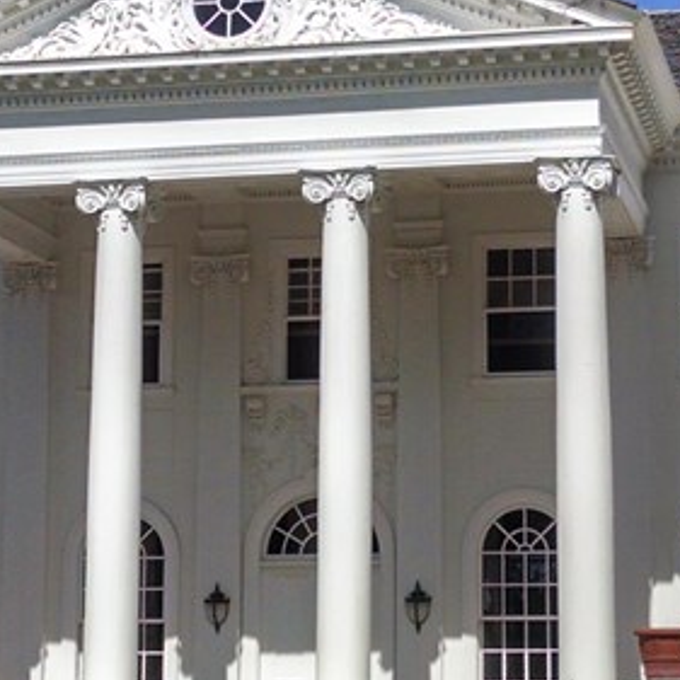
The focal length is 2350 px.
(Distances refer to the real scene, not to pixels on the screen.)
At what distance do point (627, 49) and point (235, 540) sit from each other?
8.61 m

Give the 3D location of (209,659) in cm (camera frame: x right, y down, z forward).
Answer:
(-168, 410, 3023)

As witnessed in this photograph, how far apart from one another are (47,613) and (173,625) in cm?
166

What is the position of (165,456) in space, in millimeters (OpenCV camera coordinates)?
(-2275, 1516, 30713)

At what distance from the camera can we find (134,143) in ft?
89.2

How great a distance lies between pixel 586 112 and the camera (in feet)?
84.6

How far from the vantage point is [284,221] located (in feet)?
100

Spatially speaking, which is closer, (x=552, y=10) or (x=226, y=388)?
(x=552, y=10)

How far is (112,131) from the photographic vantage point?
2727 cm

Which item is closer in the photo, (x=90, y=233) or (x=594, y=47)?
(x=594, y=47)

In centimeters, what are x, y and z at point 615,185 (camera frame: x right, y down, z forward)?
(306, -172, 2602)

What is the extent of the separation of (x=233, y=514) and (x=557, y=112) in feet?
24.7

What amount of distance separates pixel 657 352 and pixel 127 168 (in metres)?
7.13

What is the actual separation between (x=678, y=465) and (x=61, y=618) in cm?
820

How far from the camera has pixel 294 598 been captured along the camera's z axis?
3032cm

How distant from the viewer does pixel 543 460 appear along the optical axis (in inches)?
1164

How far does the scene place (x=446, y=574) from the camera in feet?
97.0

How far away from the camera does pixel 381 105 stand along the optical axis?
26.6 metres

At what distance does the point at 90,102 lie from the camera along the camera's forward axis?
27.3m

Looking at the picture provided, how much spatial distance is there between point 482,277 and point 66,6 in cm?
642
